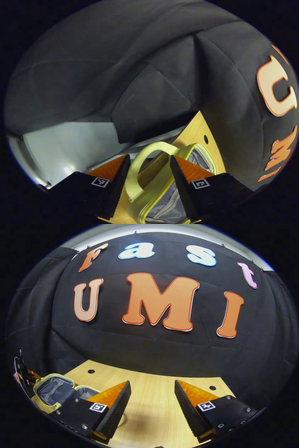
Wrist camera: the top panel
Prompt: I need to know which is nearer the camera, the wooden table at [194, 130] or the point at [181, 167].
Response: The point at [181, 167]

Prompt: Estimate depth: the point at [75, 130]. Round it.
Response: 0.67 m

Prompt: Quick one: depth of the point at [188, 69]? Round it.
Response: 0.48 m

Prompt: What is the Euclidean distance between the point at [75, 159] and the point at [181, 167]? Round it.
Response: 0.87 m

